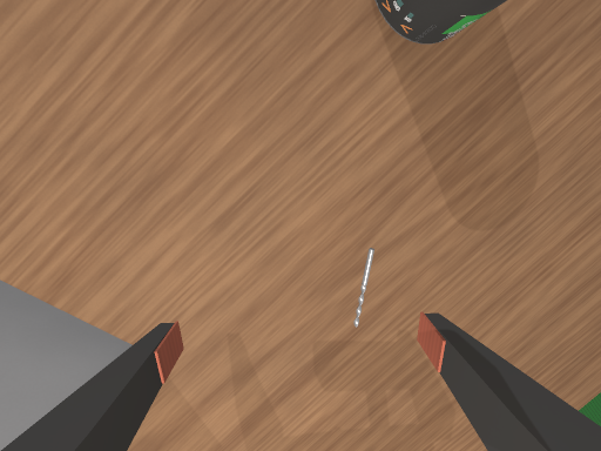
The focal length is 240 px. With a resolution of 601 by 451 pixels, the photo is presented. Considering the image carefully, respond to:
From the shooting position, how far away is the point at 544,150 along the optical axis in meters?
0.163

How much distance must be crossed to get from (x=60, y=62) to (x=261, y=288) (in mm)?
149

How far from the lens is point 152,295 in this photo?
5.70 inches

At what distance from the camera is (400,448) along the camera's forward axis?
21.3 centimetres

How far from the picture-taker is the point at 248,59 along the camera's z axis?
0.123 metres

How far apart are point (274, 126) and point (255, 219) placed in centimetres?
5.3

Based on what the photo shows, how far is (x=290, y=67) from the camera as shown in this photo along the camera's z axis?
0.416ft

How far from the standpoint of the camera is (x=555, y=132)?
0.529ft

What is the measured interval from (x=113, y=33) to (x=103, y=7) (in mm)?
10

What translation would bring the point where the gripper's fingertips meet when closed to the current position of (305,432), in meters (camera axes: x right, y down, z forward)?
(0.004, 0.116, 0.083)

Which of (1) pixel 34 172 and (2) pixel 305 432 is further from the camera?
(2) pixel 305 432

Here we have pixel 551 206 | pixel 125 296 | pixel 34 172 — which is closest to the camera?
pixel 34 172

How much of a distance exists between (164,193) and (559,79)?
0.814ft

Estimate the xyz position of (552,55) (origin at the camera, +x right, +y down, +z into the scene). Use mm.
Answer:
(153, -103, 148)

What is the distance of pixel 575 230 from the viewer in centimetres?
18.5

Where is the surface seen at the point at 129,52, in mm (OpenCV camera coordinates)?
(-81, -82, 115)

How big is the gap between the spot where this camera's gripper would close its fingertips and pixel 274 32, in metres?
0.145

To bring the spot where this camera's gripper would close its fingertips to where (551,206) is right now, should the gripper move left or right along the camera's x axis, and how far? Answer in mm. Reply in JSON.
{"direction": "right", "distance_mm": 181}

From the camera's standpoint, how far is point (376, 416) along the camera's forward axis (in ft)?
0.652

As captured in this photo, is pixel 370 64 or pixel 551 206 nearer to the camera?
pixel 370 64

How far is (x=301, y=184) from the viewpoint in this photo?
14.3cm

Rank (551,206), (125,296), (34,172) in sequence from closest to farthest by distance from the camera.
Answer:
1. (34,172)
2. (125,296)
3. (551,206)

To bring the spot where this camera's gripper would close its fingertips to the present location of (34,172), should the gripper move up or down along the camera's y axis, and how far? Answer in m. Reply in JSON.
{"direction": "up", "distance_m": 0.073}

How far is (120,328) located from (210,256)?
0.070 m

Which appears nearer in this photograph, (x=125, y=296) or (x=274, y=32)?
(x=274, y=32)

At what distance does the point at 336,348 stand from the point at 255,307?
68 millimetres

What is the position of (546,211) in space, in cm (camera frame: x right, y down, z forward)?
(17.8, -1.0, 17.6)
